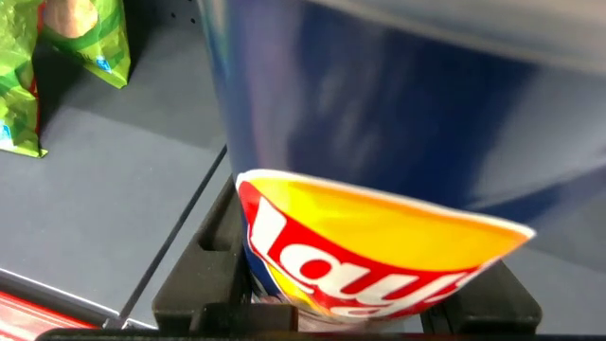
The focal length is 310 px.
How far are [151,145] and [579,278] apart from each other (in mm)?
364

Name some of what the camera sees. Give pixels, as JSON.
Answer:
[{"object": "can", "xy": [368, 256]}]

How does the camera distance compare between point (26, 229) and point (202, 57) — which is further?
point (202, 57)

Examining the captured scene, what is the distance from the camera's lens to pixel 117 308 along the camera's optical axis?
0.187m

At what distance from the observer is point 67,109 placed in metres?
0.273

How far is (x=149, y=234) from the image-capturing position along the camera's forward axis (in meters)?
0.218

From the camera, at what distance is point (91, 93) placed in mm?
288

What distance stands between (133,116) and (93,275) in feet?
0.474

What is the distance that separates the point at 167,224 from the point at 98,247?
1.76 inches

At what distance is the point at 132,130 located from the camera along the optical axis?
0.892 ft

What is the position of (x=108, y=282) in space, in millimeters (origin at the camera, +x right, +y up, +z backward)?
(-121, -72, -194)

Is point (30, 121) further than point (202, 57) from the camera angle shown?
No

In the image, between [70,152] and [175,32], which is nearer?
[70,152]

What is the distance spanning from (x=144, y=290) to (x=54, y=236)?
75mm

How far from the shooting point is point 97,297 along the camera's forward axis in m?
0.188

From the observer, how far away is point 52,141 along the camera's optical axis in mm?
252

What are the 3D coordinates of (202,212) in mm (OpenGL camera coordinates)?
(-75, -33, -233)

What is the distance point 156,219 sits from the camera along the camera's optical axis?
22.6 centimetres
